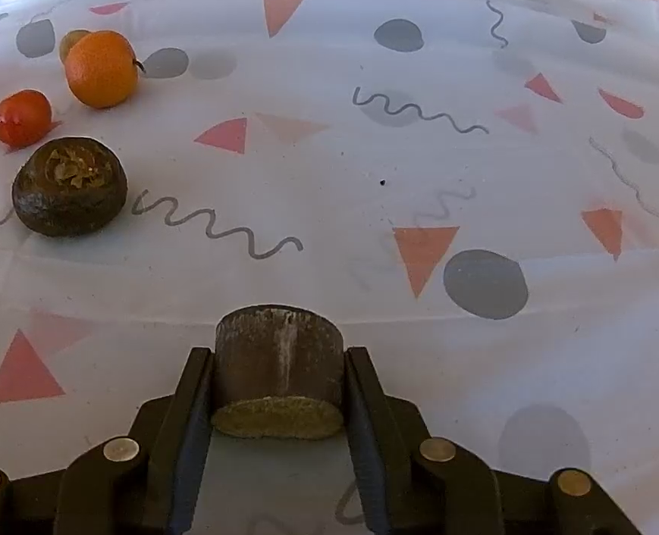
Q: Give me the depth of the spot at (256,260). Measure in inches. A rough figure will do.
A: About 6 inches from the camera.
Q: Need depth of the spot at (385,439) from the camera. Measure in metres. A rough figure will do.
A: I'd estimate 0.08 metres.
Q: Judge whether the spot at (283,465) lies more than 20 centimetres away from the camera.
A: no
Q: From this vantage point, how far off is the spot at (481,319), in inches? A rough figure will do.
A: I'd estimate 6 inches.
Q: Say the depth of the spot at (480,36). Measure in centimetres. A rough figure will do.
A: 25 centimetres, roughly.
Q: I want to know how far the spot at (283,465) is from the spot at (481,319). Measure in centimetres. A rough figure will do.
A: approx 7 centimetres
